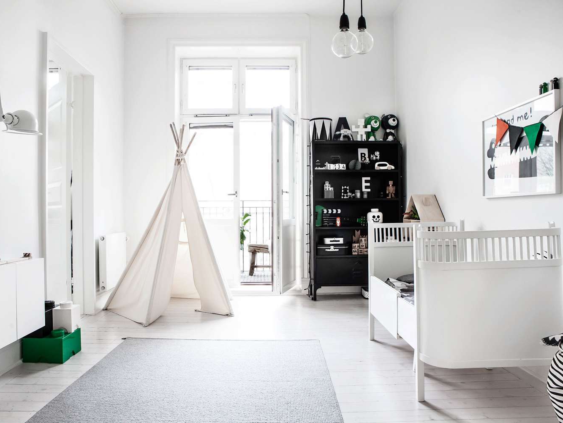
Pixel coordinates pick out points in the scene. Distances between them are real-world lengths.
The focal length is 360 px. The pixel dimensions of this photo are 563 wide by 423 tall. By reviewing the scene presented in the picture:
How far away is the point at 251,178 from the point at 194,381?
3.62 metres

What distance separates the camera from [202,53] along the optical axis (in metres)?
4.20

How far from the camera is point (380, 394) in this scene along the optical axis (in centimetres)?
186

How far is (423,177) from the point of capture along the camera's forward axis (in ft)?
11.3

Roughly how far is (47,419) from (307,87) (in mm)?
3669

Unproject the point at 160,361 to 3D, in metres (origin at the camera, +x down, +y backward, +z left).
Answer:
(0.93, -2.21, 0.75)

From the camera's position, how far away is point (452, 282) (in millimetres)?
1663

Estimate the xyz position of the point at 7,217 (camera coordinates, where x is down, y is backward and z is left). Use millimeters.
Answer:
(34, -2079, 1632)

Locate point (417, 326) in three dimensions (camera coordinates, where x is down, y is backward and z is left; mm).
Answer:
(541, -1724, -641)

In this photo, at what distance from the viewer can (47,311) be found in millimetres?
2263

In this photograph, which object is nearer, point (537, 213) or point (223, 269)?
point (537, 213)

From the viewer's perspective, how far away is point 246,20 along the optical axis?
13.2 ft

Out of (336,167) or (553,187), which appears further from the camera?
(336,167)

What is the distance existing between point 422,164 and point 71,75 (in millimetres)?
3297

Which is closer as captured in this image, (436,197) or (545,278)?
(545,278)

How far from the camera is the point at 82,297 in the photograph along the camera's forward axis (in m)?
3.18

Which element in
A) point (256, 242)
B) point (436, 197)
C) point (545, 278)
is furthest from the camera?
point (256, 242)

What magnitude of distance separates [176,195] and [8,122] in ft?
5.27

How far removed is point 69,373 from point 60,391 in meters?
0.23

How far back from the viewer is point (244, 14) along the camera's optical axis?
4.01m

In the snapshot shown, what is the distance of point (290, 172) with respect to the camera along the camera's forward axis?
162 inches

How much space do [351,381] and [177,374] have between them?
979 mm

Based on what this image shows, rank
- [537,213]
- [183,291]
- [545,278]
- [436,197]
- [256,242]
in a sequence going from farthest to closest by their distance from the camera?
[256,242]
[183,291]
[436,197]
[537,213]
[545,278]
